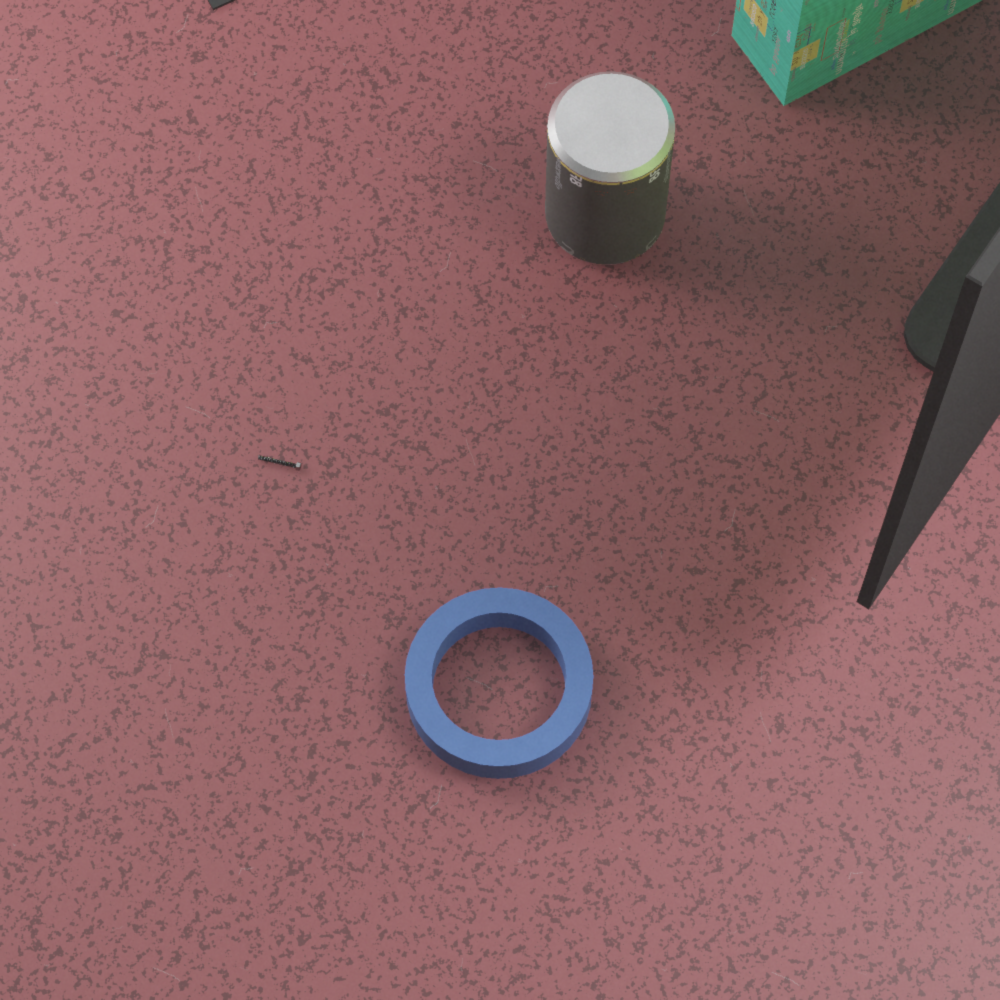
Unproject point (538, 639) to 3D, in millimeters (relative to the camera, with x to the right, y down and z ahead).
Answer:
(22, 80, 1577)

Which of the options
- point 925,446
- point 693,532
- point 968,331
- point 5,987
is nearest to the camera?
point 968,331

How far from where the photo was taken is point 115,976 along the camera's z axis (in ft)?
4.925

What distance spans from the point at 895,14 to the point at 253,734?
595 millimetres

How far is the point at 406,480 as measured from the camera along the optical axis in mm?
1616

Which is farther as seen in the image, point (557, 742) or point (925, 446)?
point (557, 742)

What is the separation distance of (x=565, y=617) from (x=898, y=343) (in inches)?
10.86

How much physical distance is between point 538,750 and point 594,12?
1.643 ft

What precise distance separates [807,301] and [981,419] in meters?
0.251

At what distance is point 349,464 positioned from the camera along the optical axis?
63.79 inches

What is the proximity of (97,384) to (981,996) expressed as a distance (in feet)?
2.053

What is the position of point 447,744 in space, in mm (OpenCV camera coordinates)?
(-29, 136, 1527)

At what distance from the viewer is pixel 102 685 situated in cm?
156.7

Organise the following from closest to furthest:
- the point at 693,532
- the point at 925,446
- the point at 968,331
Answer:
the point at 968,331 → the point at 925,446 → the point at 693,532

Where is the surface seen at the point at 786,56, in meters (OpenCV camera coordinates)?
(0.175, -0.271, 1.670)

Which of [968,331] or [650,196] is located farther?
[650,196]

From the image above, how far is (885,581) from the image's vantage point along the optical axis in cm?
146.0

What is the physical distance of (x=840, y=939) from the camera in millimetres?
1509

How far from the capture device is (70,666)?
1.571 metres

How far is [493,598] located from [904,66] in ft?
1.478

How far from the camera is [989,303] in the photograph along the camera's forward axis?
1175 millimetres

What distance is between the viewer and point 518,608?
61.38 inches
